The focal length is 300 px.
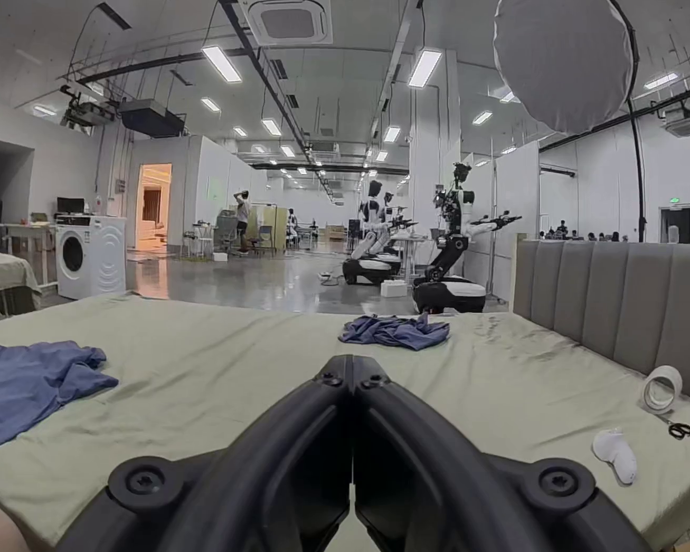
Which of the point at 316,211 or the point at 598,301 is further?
the point at 316,211

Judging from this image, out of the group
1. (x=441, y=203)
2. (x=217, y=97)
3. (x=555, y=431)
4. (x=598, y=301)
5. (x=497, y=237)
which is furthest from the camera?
(x=217, y=97)

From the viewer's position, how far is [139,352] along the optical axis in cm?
67.8

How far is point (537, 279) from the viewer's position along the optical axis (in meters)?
1.08

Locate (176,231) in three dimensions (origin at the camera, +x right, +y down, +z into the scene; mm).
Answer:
(-4345, -1030, 6889)

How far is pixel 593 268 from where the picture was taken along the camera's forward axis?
2.476 feet

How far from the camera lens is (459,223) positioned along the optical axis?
2682 mm

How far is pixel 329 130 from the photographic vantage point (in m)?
8.80

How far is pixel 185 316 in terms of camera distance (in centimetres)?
105.1

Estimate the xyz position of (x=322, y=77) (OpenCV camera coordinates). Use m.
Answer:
(-0.657, -5.457, 7.060)

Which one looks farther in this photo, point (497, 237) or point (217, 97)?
point (217, 97)

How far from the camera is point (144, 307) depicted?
1.08 metres

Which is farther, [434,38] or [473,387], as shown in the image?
[434,38]

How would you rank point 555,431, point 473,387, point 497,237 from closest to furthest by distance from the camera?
1. point 555,431
2. point 473,387
3. point 497,237

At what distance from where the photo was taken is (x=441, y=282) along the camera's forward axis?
2.78 metres

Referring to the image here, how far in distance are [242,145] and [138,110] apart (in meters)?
3.62

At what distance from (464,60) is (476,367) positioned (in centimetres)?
804.5

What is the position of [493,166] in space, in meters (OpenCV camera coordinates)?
(1.913, -1.364, 3.366)

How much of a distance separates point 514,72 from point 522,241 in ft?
3.05

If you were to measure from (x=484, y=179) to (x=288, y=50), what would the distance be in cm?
595.4

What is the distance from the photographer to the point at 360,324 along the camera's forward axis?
102.0cm

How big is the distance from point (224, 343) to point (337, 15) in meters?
6.68

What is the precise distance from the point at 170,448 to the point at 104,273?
2952mm
